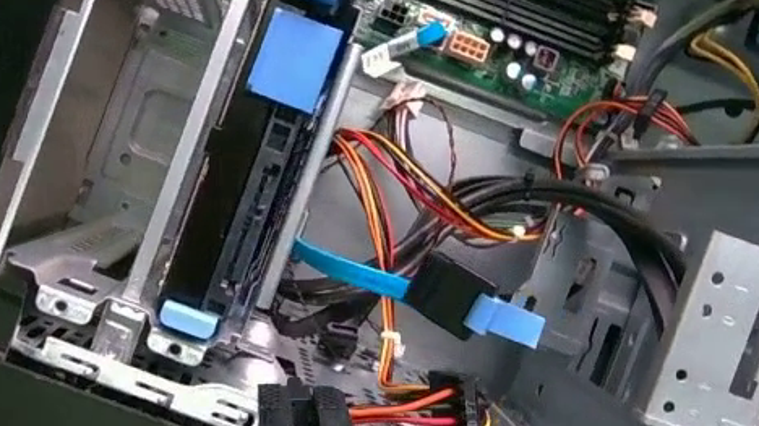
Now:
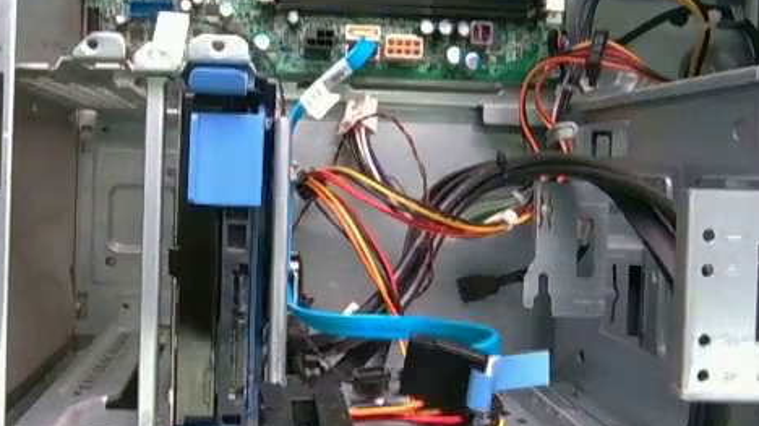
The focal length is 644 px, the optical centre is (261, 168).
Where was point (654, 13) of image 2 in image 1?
[712, 96]
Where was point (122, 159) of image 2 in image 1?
[168, 68]
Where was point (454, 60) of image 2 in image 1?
[512, 76]
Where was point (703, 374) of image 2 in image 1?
[669, 406]
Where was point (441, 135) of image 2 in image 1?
[475, 144]
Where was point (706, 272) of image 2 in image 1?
[704, 312]
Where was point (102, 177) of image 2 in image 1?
[144, 78]
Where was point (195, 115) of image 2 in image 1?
[278, 10]
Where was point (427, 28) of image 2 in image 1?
[497, 36]
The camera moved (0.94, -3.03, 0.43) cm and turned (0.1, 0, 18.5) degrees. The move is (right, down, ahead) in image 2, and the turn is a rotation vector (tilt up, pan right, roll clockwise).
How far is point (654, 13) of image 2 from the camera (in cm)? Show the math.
Same point in image 1: (712, 96)
Lens distortion: small
Corrected for the turn = (712, 96) rotated by (-0.1, 0, -18.5) degrees = (666, -42)
Disparity in y = -42 - 13 = -55 px
Pixels from centre = -42 - 168 = -210 px
Depth = (focal length * move down - pixels from centre * move ahead) / disparity = (644 * (-3.03) - (-210) * 0.43) / (-55) = (-1951.32 - (-90.3)) / (-55) = -1861.02 / (-55) = 33.8 cm
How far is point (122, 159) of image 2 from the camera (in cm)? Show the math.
Same point in image 1: (168, 68)
Lens distortion: small
Corrected for the turn = (168, 68) rotated by (-0.1, 0, -18.5) degrees = (141, 104)
Disparity in y = 104 - 159 = -55 px
Pixels from centre = 104 - 168 = -64 px
Depth = (focal length * move down - pixels from centre * move ahead) / disparity = (644 * (-3.03) - (-64) * 0.43) / (-55) = (-1951.32 - (-27.52)) / (-55) = -1923.8 / (-55) = 35.0 cm
